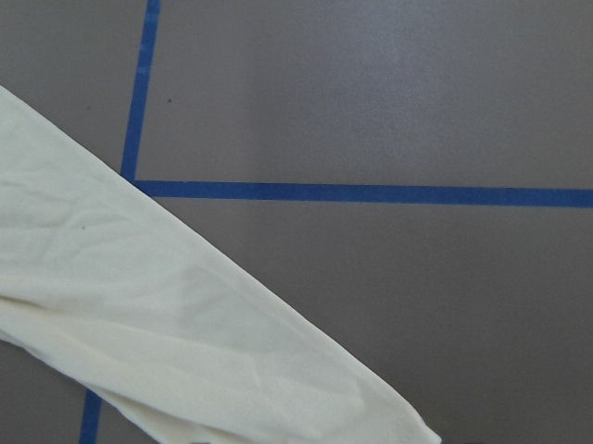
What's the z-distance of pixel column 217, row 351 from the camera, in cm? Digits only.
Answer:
23.3
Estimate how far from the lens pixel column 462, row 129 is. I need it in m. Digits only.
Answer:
0.242
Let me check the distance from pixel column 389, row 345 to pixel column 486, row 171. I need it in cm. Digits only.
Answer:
10.9
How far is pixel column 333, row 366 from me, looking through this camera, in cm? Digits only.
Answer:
22.2
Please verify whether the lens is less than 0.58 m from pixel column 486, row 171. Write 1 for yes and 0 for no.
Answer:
1
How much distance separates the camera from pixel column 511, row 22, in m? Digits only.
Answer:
0.251
